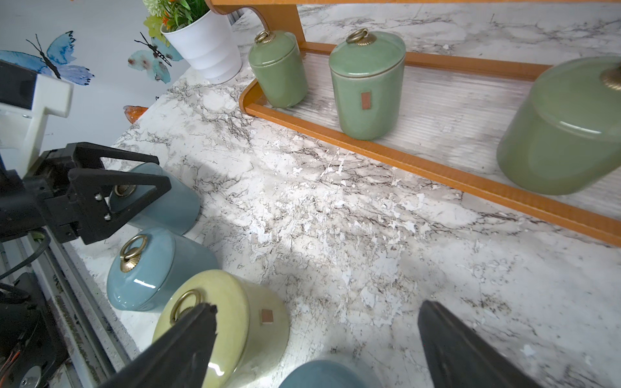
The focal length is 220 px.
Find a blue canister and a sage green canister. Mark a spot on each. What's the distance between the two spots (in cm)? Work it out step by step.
Blue canister: at (160, 257), depth ≈ 20.4 cm
Sage green canister: at (367, 59), depth ≈ 21.2 cm
Gap across the image ≈ 26.5 cm
Depth gap = 21.2 - 20.4 = 0.8 cm
Total distance = √(gap across the image² + depth gap²) = √(26.5² + 0.8²) = 26.5 cm
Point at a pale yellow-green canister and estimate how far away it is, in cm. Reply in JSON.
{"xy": [251, 317], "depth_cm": 15.5}
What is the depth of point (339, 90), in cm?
23.8
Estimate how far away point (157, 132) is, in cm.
46.2
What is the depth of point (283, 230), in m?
0.272
